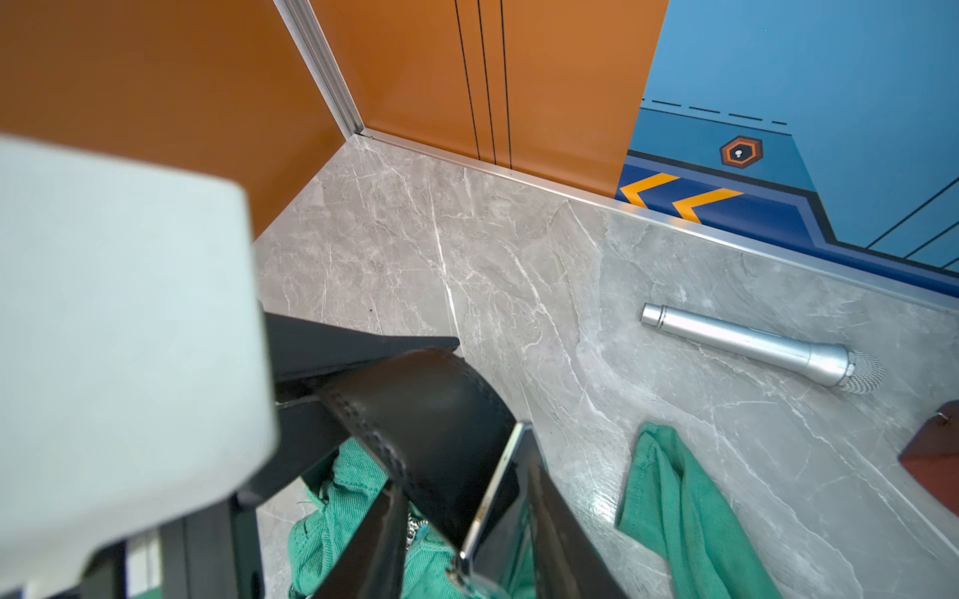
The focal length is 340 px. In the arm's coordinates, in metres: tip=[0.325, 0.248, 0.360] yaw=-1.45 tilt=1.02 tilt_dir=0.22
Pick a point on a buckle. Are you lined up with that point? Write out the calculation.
Buckle: pixel (496, 493)
Where the gripper would land if lowered straight down: (471, 483)
Gap right in the image ≈ 0.008 m
Gap up in the image ≈ -0.003 m
Image right, in the arm's axes = (cos(yaw), sin(yaw)) = (cos(-1.45), sin(-1.45)) = (0.121, -0.993)
Image up, in the arm's axes = (-sin(yaw), cos(yaw)) = (0.993, 0.121)
Move = gap right × image right + gap up × image up = 0.008 × (0.121, -0.993) + (-0.003) × (0.993, 0.121) = (-0.002, -0.008) m
New position = tip + move = (0.325, 0.248) + (-0.002, -0.008) = (0.323, 0.240) m
Length of the move = √((-0.002)² + (-0.008)²) = 0.008 m
Lined up (within 0.02 m)? 0.008 < 0.02, so yes
